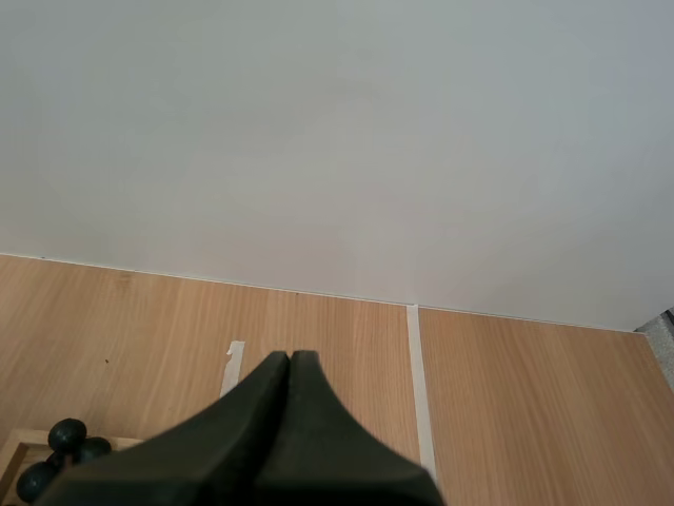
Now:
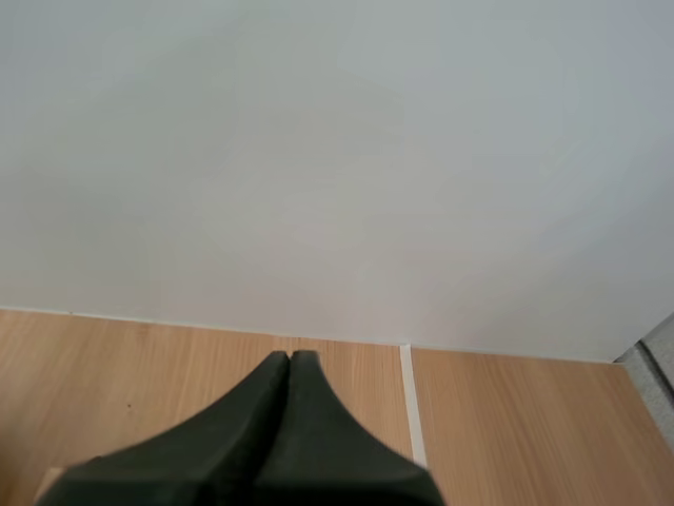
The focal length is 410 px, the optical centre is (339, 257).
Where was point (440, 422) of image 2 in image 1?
[448, 389]
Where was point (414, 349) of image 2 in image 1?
[422, 310]
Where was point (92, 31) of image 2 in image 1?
out of view
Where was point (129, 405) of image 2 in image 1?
[106, 360]
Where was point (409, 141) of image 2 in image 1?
[439, 58]
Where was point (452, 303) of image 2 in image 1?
[469, 261]
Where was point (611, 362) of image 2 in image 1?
[632, 331]
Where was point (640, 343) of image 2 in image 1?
[667, 313]
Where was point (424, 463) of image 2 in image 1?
[429, 437]
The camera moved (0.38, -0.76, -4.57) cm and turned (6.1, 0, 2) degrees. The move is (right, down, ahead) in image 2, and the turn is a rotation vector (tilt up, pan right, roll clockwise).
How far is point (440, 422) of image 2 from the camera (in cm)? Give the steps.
Same point in image 1: (448, 389)
Lens distortion: small
With the camera's turn undone = (448, 389) rotated by (-6.1, 0, -2) degrees = (458, 435)
Parallax in x = 458 - 440 = 18 px
Pixels from centre = 458 - 339 = 119 px
Depth = (focal length * move right - pixels from centre * move ahead) / parallax = (410 * 0.38 - 119 * (-4.57)) / 18 = (155.8 - (-543.83)) / 18 = 699.63 / 18 = 38.9 cm
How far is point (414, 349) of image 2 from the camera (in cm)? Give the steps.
Same point in image 1: (422, 310)
Lens distortion: small
With the camera's turn undone = (422, 310) rotated by (-6.1, 0, -2) degrees = (426, 352)
Parallax in x = 426 - 414 = 12 px
Pixels from centre = 426 - 339 = 87 px
Depth = (focal length * move right - pixels from centre * move ahead) / parallax = (410 * 0.38 - 87 * (-4.57)) / 12 = (155.8 - (-397.59)) / 12 = 553.39 / 12 = 46.1 cm
